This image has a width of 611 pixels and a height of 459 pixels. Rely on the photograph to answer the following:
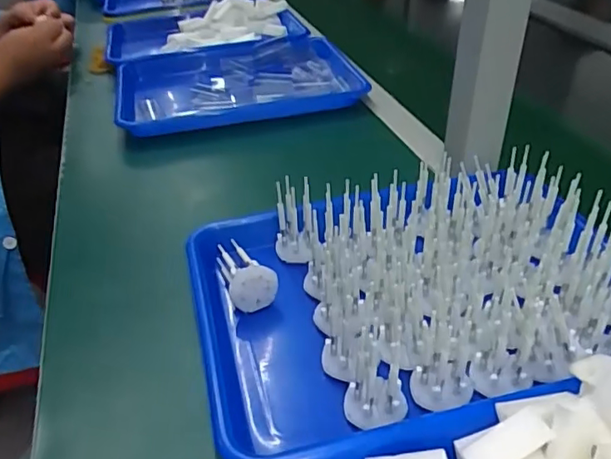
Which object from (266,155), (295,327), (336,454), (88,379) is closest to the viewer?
(336,454)

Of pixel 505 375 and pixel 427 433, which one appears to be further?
pixel 505 375

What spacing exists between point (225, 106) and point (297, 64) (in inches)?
6.13

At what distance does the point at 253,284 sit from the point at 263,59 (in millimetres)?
548

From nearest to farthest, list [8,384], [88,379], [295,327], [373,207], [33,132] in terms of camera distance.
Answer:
[295,327] → [373,207] → [88,379] → [33,132] → [8,384]

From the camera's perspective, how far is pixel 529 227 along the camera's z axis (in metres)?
0.479

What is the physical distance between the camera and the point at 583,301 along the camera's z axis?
1.300 ft

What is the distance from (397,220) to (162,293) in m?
0.417

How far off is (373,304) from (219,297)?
0.125 meters

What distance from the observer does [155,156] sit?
0.694 meters

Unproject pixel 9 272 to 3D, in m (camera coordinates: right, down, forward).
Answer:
(-0.514, 0.075, 0.945)

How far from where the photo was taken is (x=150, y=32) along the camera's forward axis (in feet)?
3.458

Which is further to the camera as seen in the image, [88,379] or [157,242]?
[88,379]

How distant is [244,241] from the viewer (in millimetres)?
496

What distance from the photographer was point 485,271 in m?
0.434

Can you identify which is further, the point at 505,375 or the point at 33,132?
the point at 33,132

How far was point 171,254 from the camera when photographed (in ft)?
2.420

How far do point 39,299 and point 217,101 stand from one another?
0.514m

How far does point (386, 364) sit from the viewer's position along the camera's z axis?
38.3 cm

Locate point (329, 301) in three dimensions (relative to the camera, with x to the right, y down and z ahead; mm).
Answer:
(17, 52, 402)

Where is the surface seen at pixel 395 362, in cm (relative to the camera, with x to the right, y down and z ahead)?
(6.1, 9.2, 38.1)

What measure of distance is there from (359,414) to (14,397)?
1.114m

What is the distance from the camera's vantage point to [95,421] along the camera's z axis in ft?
2.671
